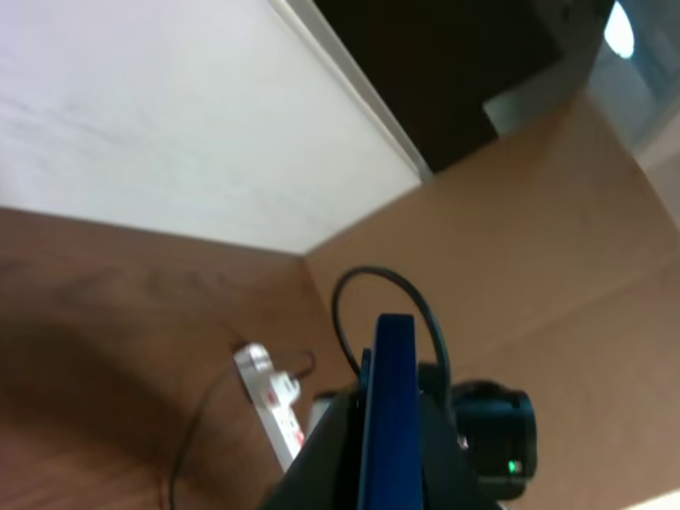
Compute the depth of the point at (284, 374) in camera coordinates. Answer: Its depth is about 0.711 m.
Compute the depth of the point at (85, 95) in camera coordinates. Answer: Its depth is about 0.429 m.
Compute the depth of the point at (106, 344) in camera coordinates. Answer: Its depth is about 0.549 m.
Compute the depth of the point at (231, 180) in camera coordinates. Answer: Its depth is about 0.685 m.
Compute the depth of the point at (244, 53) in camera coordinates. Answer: Its depth is about 0.453 m.
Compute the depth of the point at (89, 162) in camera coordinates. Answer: Its depth is about 0.518 m.
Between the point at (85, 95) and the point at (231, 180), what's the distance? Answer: Best guess: 0.267 m.
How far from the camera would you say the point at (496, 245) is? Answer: Its depth is about 0.976 m.
